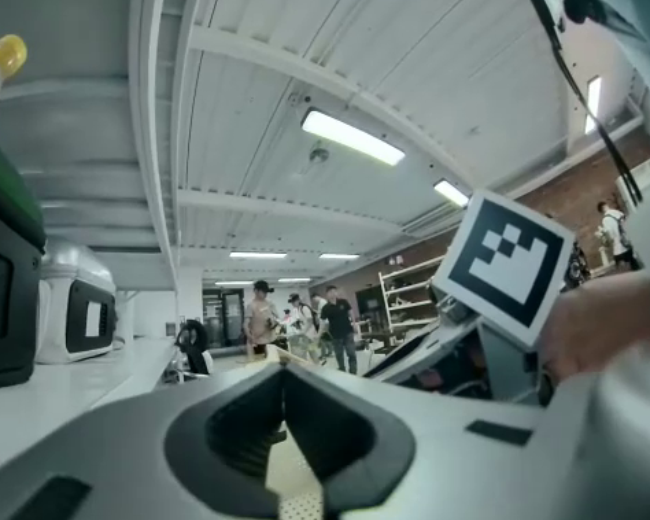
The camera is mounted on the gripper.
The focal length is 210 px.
- the surface at (310, 150) distance from viewpoint: 7.2 ft.
- the surface at (322, 192) camera distance: 10.1 ft.
- sensor-to-surface at (307, 273) distance: 17.5 ft.
- distance camera to the surface at (262, 206): 9.3 ft.
